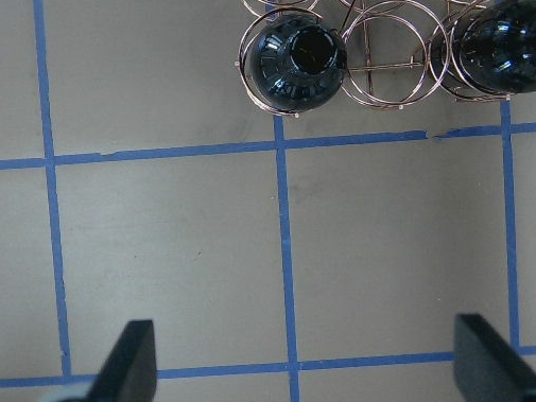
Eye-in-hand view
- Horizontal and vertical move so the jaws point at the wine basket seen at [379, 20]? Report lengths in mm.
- Right by 107 mm, up by 158 mm
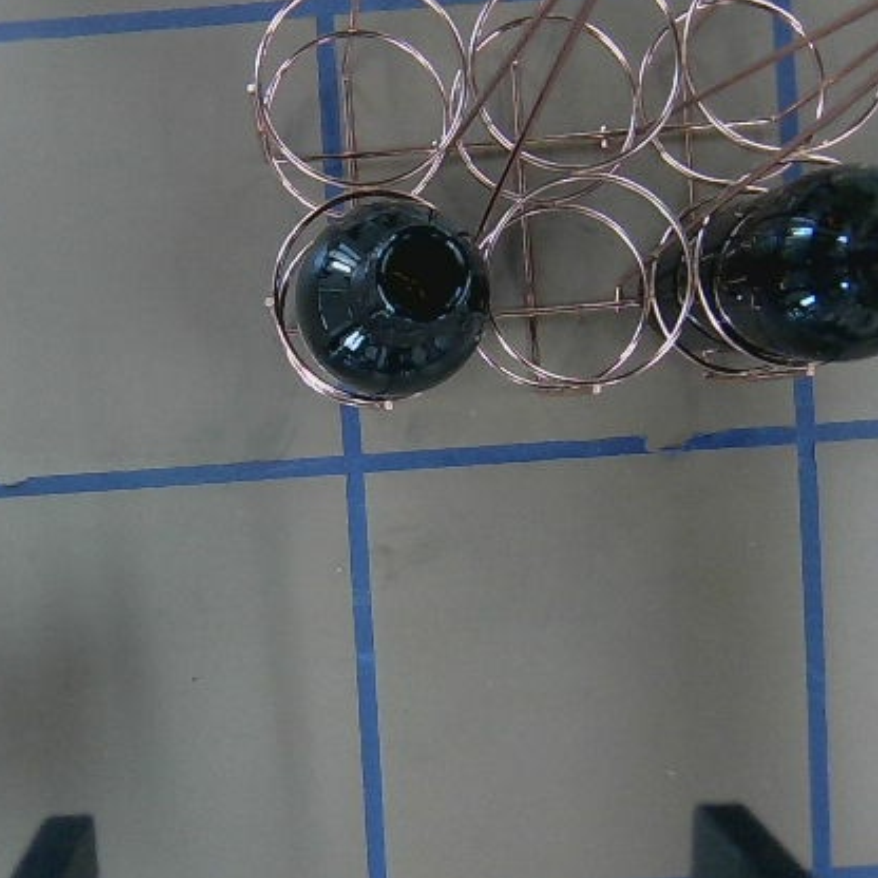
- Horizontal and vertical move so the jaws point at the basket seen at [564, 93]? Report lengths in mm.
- Right by 117 mm, up by 223 mm
